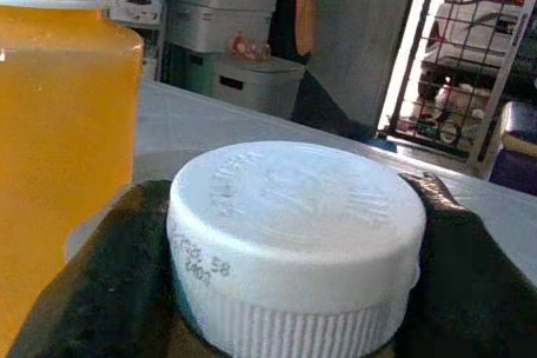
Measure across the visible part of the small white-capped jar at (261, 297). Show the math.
Actual size ≈ 3.1 cm
Edge pixels: (178, 297), (406, 297)
Apparent size = 406 - 178 = 228 px
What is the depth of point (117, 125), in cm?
11.4
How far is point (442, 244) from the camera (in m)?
0.067
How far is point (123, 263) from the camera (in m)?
0.063
